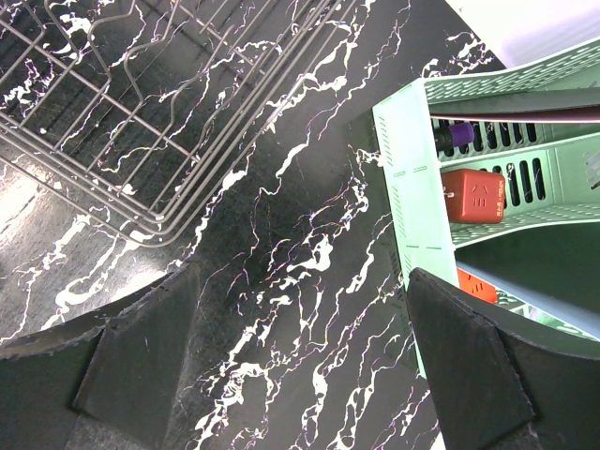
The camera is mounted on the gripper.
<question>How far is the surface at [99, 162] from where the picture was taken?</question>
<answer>The camera is separated from the surface at [99, 162] by 0.334 m.</answer>
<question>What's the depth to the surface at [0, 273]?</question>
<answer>In camera coordinates, the surface at [0, 273] has a depth of 0.311 m.</answer>
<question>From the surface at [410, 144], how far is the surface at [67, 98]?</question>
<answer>The distance from the surface at [410, 144] to the surface at [67, 98] is 0.325 m.</answer>
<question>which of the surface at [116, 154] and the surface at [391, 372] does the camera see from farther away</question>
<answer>Comparing how far the surface at [116, 154] and the surface at [391, 372] are from the camera, the farther is the surface at [391, 372].</answer>
